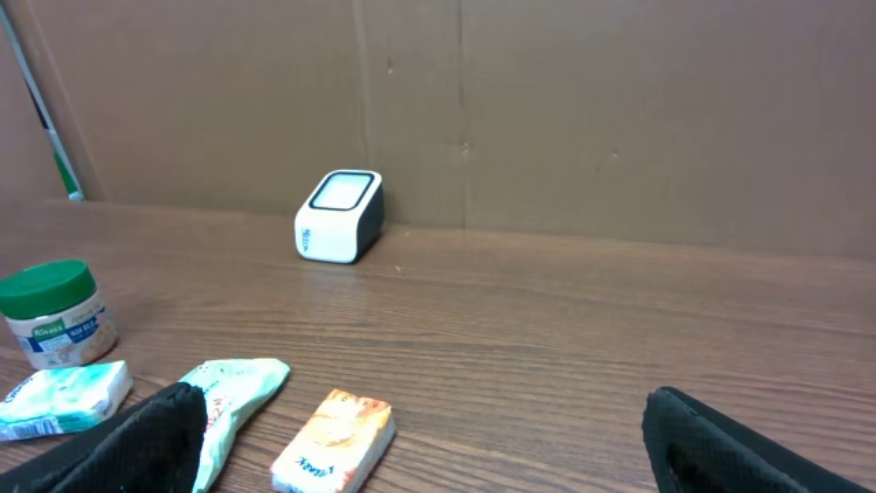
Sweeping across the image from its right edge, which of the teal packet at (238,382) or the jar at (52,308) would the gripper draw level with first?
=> The teal packet
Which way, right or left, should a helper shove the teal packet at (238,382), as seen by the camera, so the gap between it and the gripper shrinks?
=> Right
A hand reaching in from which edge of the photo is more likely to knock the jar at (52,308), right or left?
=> Left
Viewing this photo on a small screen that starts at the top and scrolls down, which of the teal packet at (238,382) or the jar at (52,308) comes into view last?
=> The teal packet
